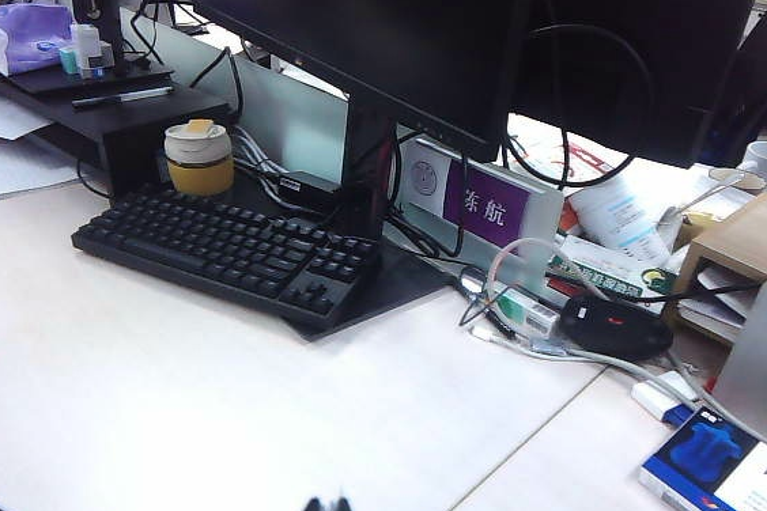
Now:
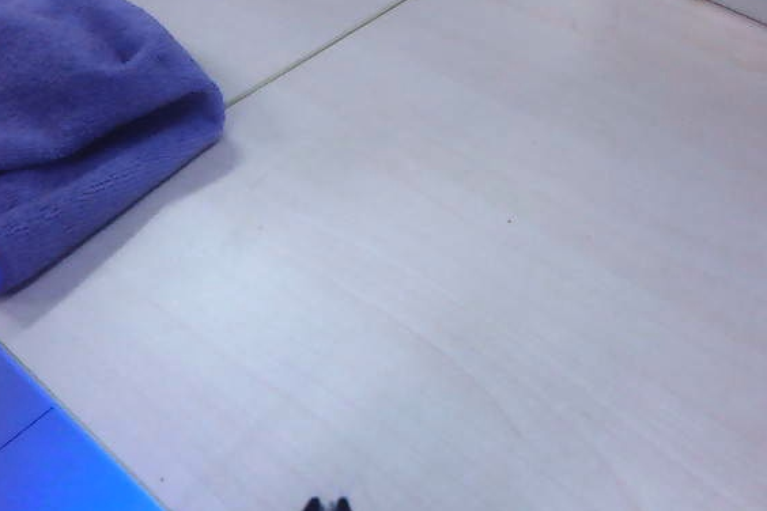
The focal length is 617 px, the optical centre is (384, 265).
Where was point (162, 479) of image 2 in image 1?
out of view
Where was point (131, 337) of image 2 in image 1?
out of view
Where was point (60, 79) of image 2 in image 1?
out of view
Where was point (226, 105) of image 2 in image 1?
out of view
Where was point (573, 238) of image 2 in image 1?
out of view
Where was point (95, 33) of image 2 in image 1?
out of view
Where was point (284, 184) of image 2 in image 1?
out of view
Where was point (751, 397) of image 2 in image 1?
out of view
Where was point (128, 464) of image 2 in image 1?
out of view
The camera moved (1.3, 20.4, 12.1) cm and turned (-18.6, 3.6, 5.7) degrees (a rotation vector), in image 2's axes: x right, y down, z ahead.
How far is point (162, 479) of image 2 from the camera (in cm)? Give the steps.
In image 1: out of view, so can't triangulate
Depth by eye ≈ 20.7 cm
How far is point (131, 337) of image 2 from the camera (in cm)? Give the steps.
In image 1: out of view, so can't triangulate
Depth by eye ≈ 24.0 cm
